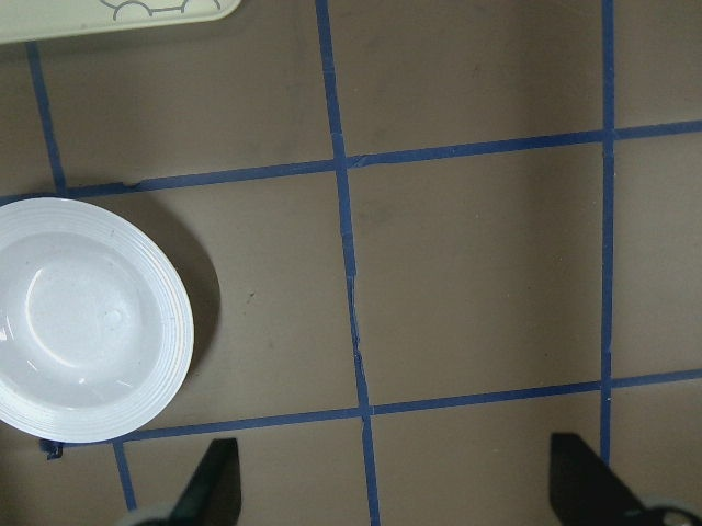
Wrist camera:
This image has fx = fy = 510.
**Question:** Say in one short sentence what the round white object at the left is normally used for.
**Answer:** It is normally used for serving or holding food.

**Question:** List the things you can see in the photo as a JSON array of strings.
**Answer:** ["white round dish", "cream object with a line drawing on it", "brown surface", "blue tape lines", "dark gripper fingers"]

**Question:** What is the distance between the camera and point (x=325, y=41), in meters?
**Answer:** That's 0.423m.

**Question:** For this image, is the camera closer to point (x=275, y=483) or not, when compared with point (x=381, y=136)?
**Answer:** nope

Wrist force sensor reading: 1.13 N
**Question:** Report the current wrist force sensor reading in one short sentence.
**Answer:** The wrist force sensor reads 1.13 N.

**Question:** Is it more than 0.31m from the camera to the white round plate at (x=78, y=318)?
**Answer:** yep

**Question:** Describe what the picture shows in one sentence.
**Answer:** A white round dish and part of a cream-coloured object rest on a brown surface marked with a grid of blue tape, with two dark gripper fingers at the bottom edge.

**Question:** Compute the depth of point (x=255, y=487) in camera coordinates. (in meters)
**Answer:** It's roughly 0.510m from the lens.

